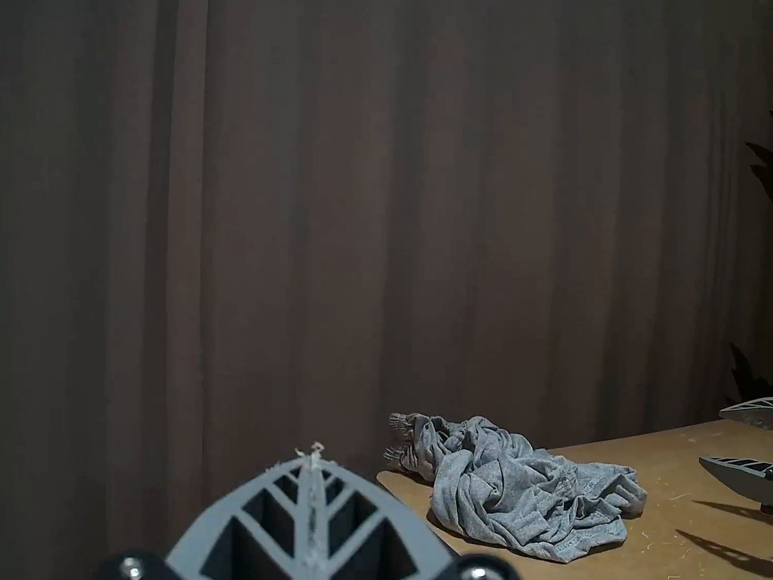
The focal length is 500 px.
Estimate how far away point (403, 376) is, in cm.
115.0
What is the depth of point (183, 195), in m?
0.894
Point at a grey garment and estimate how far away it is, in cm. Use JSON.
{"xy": [506, 492], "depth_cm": 39.9}
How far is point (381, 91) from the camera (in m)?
1.028
